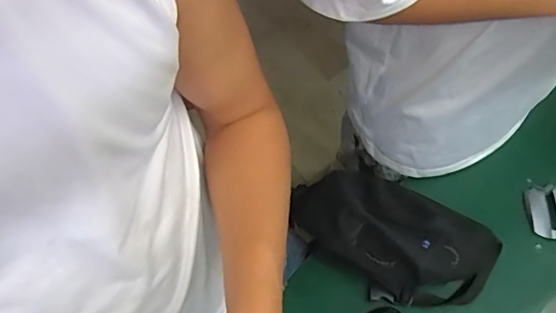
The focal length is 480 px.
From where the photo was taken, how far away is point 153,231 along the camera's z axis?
0.369 meters

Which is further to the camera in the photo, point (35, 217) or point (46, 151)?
point (35, 217)

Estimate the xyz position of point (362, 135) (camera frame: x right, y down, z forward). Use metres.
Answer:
(0.131, -0.033, 0.727)

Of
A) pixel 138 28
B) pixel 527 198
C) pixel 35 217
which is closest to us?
pixel 138 28

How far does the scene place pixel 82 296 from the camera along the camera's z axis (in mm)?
342

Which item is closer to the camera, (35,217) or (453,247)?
(35,217)

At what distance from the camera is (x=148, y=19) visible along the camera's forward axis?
0.253 metres

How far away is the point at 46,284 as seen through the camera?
1.051 ft

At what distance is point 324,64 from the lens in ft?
5.663

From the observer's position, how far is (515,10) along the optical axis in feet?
1.282

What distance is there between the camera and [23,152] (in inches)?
9.70

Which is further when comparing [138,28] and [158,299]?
[158,299]

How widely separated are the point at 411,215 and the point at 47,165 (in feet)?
1.603

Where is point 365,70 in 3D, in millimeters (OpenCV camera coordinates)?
(121, -119, 646)

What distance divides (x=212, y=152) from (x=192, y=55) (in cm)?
12.0

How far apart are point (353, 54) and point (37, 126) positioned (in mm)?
482

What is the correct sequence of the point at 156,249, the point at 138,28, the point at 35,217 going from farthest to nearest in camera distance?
the point at 156,249, the point at 35,217, the point at 138,28

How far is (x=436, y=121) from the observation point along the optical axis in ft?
1.864

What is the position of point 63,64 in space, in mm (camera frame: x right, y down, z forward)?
(-100, -43, 233)

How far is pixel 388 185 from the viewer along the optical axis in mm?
660

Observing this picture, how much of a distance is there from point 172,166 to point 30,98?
0.149m

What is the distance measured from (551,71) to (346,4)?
0.284 meters

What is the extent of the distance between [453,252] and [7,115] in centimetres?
56.1
